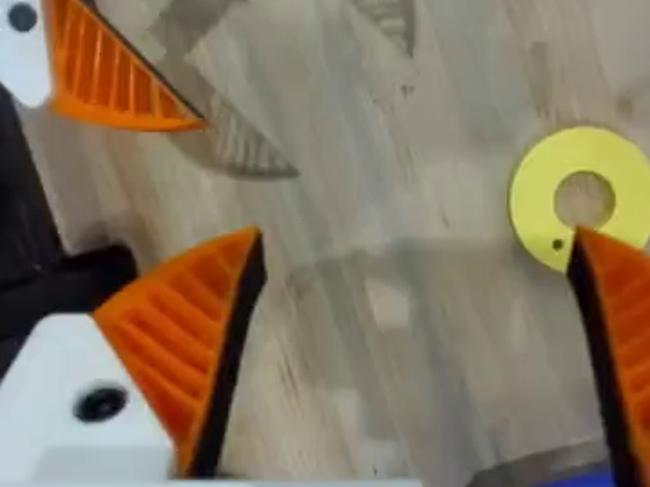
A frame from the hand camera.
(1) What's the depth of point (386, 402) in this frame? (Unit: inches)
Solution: about 16.4 in
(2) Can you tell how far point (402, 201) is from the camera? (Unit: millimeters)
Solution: about 410 mm
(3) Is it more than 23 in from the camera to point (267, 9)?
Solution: nope
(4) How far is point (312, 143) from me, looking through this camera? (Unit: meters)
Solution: about 0.417 m
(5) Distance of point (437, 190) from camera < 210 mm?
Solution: nope
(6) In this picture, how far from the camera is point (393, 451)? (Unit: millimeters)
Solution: about 419 mm
